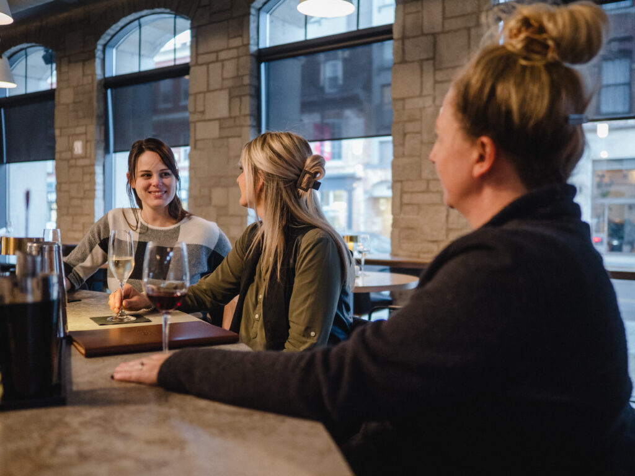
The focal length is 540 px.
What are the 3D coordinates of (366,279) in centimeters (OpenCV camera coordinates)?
(31, 26, 335)

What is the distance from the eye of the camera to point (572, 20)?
0.86 m

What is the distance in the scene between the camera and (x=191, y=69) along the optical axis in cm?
584

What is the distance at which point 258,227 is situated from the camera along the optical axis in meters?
1.96

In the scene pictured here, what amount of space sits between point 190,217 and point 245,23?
340 centimetres

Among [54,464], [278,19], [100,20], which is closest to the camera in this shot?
[54,464]

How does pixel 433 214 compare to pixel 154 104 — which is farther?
pixel 154 104

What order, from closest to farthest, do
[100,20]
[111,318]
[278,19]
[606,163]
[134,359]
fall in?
[134,359]
[111,318]
[606,163]
[278,19]
[100,20]

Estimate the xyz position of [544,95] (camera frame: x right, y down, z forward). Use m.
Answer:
(0.35, -0.22, 0.83)

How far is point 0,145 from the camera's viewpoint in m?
7.92

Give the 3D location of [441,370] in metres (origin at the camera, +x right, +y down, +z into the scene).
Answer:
(0.17, 0.18, 0.74)

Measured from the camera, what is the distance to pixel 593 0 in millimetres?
3861

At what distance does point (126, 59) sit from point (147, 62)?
403 mm

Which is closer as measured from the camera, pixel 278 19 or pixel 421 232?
pixel 421 232

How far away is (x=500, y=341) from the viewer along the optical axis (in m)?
0.73

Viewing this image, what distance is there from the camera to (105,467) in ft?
2.05

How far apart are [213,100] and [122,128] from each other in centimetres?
174

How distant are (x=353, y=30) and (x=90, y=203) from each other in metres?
3.90

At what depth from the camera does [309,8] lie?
3.55m

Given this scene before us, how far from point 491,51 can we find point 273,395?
25.9 inches

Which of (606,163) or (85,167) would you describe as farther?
(85,167)

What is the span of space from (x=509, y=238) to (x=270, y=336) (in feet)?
3.50

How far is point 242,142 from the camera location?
5.50 m
